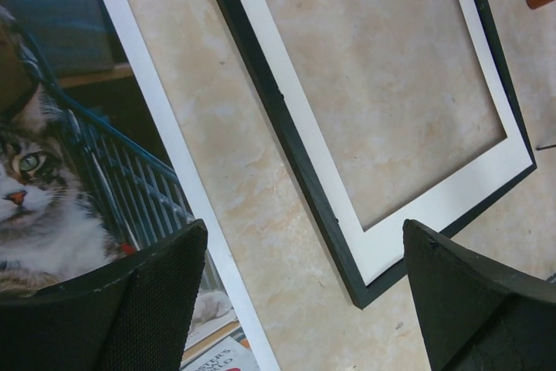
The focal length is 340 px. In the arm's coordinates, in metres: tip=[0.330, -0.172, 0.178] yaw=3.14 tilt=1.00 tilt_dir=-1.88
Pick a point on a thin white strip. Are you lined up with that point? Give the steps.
Thin white strip: pixel (161, 111)
Spot straight below the gripper: (228, 217)
Error right in the picture ≈ -0.057 m
Error up in the picture ≈ 0.087 m
Picture right, in the arm's axes = (cos(yaw), sin(yaw)) = (cos(3.14), sin(3.14)) = (-1.000, 0.002)
Picture up, in the arm's axes = (-sin(yaw), cos(yaw)) = (-0.002, -1.000)
Move = error right × picture right + error up × picture up = -0.057 × (-1.000, 0.002) + 0.087 × (-0.002, -1.000) = (0.057, -0.087) m
New position = tip + move = (0.330, -0.172) + (0.057, -0.087) = (0.387, -0.259) m
Distance to move = √(0.057² + (-0.087)²) = 0.104 m
Lined up (within 0.02 m)? 0.104 ≥ 0.02, so no
